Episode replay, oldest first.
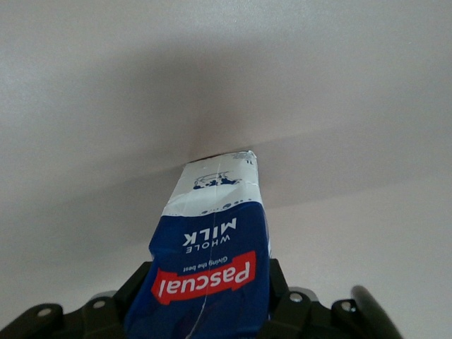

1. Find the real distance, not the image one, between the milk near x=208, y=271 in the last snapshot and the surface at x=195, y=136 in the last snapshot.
~166 millimetres
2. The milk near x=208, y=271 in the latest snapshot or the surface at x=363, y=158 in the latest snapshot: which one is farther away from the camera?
The surface at x=363, y=158 in the latest snapshot
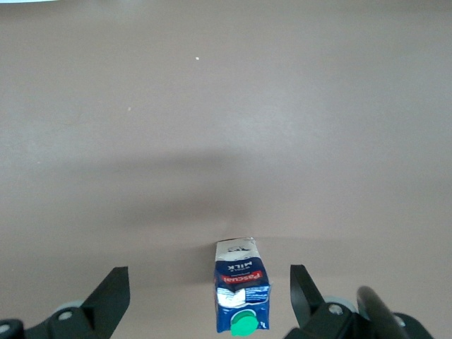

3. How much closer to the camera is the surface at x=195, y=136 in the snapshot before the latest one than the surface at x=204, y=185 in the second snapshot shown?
250 millimetres
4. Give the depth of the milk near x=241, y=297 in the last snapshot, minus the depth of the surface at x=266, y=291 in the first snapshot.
219 millimetres
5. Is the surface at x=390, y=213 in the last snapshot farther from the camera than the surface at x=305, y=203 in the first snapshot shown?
Yes
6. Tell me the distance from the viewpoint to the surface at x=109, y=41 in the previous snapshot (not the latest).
~233 millimetres
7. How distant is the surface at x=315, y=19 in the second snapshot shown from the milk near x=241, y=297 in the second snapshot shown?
~477 millimetres
